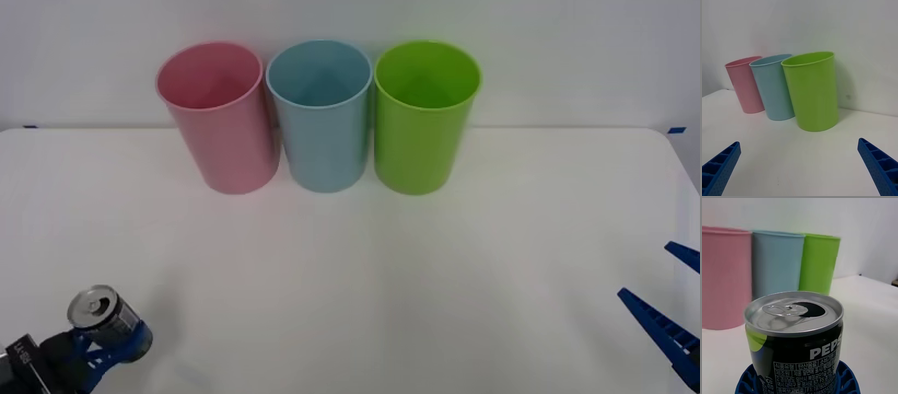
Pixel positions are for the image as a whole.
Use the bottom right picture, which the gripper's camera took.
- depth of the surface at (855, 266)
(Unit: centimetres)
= 99.3
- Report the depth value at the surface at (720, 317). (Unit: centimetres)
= 37.8
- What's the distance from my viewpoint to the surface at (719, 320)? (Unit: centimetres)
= 38.0
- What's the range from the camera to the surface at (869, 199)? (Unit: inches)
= 32.2
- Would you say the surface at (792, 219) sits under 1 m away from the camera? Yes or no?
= yes
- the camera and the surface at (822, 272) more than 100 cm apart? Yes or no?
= no
